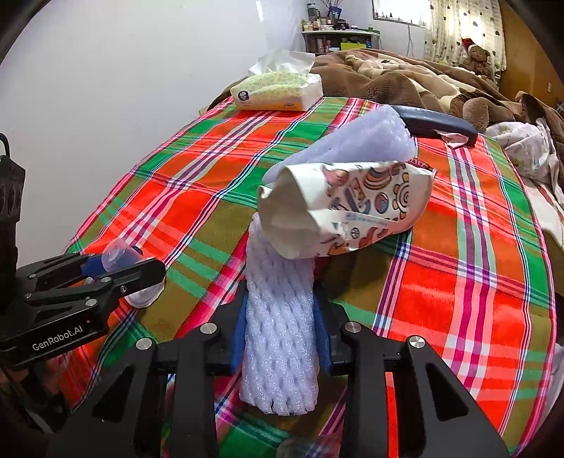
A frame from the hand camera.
measured depth of the surface at column 342, row 92 ... 37.4 centimeters
measured depth of the surface at column 159, row 165 ... 25.8 centimeters
measured depth of the surface at column 112, row 230 ... 19.8 centimeters
